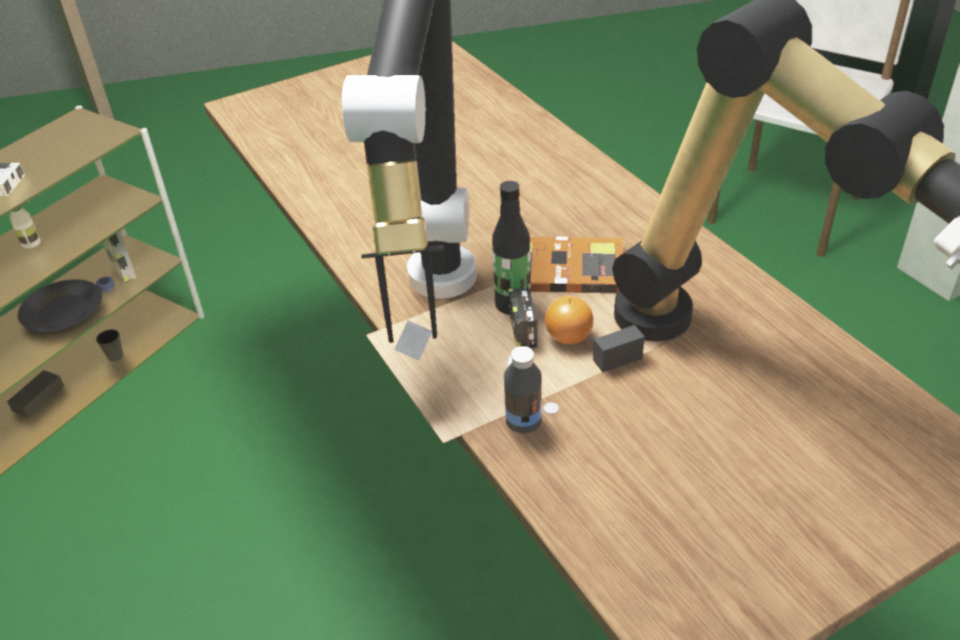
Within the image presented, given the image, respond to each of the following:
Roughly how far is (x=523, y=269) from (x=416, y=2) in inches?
17.24

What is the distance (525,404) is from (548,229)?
50.2 centimetres

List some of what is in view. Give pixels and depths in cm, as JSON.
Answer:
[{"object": "block", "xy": [413, 340], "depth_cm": 134.5}]

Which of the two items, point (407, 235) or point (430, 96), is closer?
point (407, 235)

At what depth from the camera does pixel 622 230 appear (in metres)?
1.73

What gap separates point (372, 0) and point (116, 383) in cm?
228.8

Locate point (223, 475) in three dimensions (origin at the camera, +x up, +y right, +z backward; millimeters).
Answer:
(-414, -683, -2550)

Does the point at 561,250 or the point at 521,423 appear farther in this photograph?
the point at 561,250

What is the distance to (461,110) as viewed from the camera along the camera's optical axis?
2087 mm

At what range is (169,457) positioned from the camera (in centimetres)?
260.7

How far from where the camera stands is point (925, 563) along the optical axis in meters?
1.18

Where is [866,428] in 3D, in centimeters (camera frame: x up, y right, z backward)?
(-15.3, 54.5, -135.1)

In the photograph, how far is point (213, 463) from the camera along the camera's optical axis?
2.58 m

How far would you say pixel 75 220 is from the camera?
2686 mm

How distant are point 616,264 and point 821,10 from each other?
2039 mm

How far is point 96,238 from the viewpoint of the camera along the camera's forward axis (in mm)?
2616

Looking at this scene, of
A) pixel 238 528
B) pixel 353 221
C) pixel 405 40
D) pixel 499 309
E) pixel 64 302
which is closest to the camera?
pixel 405 40

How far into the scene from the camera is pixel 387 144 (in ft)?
4.16
